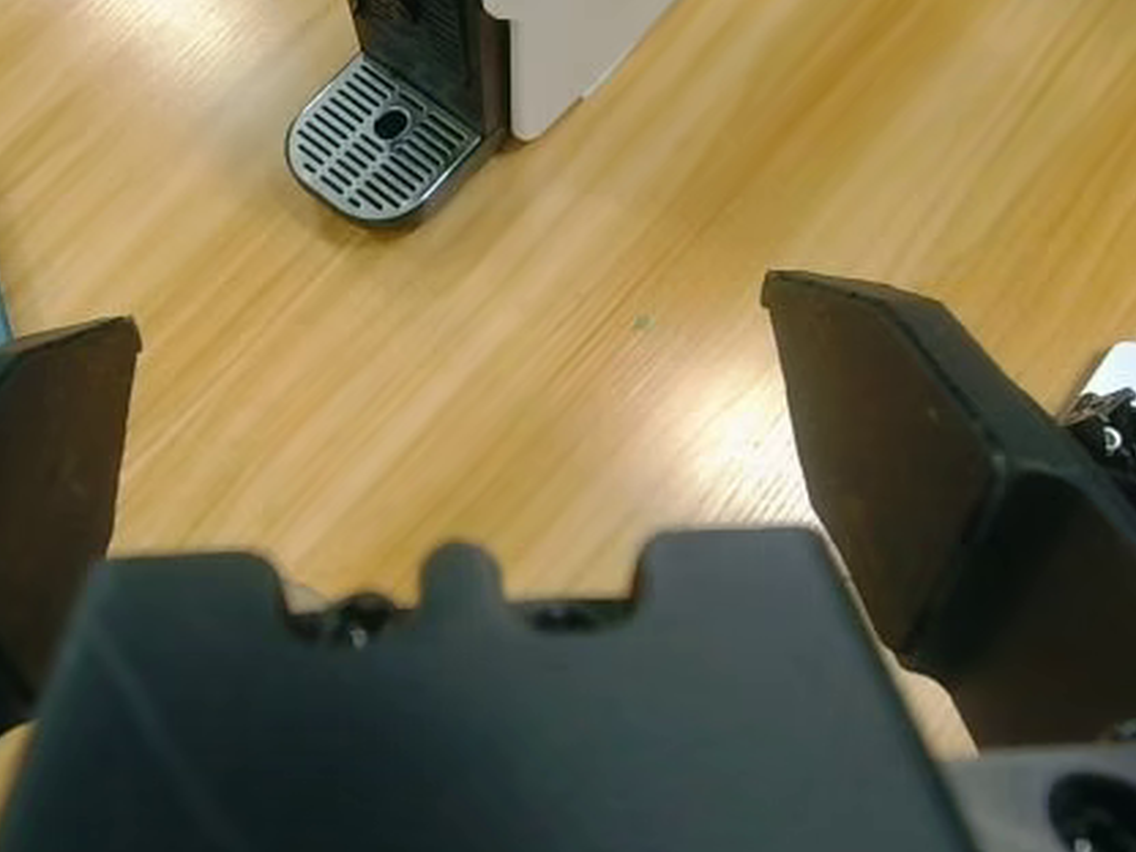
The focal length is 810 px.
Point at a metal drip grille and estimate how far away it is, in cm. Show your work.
Location: (372, 146)
Edge pixels: (334, 207), (417, 91)
Size in pixels = √((417 - 334)² + (207 - 91)²) = 143 px
Real size ≈ 7.5 cm
Distance = focal length · real size / size in pixels = 810 · 7.5 / 143 = 42.5 cm
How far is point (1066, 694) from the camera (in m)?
0.071
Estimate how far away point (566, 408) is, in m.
0.378
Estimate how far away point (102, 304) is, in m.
0.413
